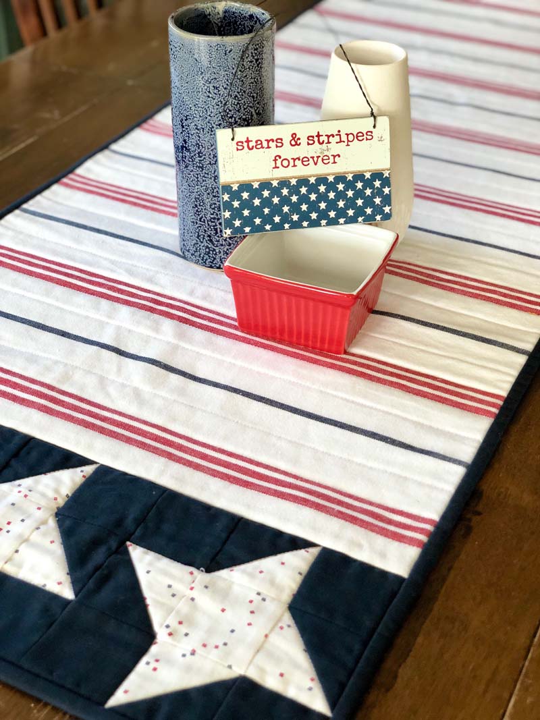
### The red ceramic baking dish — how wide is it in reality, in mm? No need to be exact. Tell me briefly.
Something like 126 millimeters.

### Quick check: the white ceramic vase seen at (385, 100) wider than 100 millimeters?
No

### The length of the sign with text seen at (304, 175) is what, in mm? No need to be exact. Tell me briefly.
I make the sign with text seen at (304, 175) about 138 millimeters.

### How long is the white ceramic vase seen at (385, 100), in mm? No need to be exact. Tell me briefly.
I'd guess 168 millimeters.

